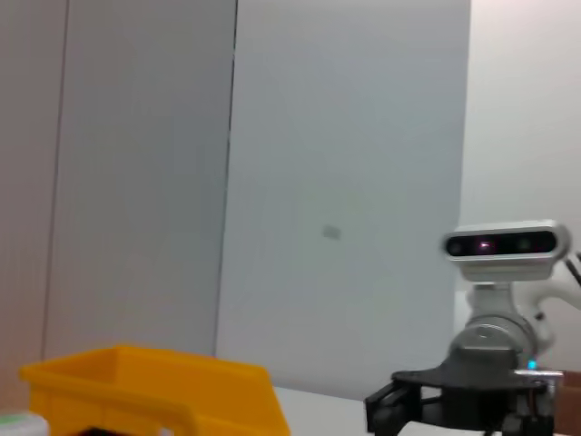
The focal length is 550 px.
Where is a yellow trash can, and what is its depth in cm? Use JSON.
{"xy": [122, 390], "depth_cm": 46.4}
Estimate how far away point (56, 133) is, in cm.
60.7
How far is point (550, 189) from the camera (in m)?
2.508
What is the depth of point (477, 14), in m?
2.594
